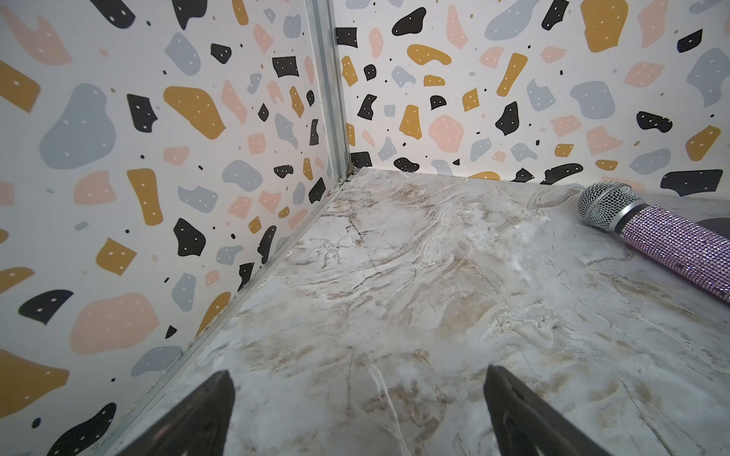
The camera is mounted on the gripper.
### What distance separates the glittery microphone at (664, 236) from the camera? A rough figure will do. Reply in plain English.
Looking through the camera, the glittery microphone at (664, 236) is about 24 centimetres away.

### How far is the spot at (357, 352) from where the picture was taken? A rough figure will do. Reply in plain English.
Along the camera's viewing axis, the spot at (357, 352) is 22 centimetres out.

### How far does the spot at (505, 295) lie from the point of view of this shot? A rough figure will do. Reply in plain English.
The distance from the camera to the spot at (505, 295) is 25 centimetres.

